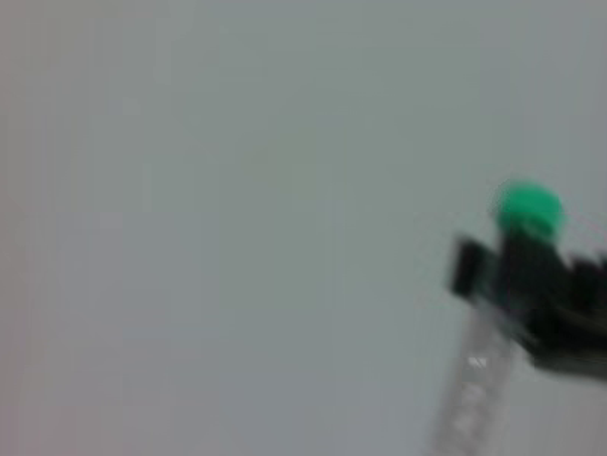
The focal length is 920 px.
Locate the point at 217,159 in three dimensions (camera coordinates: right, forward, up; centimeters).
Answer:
(-5.4, 57.9, 4.3)

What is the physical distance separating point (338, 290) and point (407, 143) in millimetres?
133

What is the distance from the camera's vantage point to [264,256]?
24.37 inches

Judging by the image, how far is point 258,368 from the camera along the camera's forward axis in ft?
2.051

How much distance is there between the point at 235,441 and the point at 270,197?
16.3 cm

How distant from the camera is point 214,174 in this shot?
579 mm

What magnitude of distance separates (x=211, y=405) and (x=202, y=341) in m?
0.043

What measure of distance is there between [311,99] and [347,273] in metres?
0.135

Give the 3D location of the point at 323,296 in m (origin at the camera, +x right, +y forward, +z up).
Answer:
(0.014, 0.668, -0.049)

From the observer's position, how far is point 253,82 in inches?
23.46

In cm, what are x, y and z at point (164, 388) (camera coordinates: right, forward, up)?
(-8.5, 56.6, -9.7)

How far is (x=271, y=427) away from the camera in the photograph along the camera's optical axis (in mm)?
641

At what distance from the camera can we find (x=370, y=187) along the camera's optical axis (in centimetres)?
69.5

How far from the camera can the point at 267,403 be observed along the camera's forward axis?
2.082 feet

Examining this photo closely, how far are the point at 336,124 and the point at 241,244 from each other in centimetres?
12.2

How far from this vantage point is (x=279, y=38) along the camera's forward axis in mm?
609

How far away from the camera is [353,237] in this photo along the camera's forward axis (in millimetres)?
688
